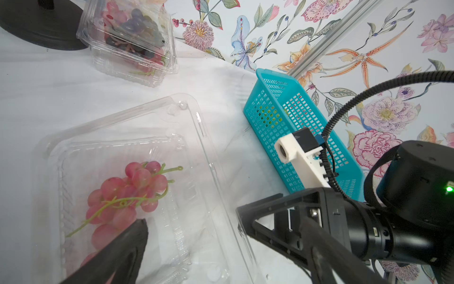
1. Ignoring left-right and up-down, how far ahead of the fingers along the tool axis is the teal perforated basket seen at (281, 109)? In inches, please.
10.1 in in the pointing direction.
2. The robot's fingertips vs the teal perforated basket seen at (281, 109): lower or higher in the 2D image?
In the 2D image, the robot's fingertips appear lower than the teal perforated basket seen at (281, 109).
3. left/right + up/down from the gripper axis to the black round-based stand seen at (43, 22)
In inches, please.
The sideways and vertical offset from the gripper's axis to the black round-based stand seen at (43, 22) is 9.9 in left and 4.9 in up.
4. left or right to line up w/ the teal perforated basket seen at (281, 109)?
It's right for the teal perforated basket seen at (281, 109).
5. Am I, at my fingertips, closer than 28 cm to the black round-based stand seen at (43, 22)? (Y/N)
N
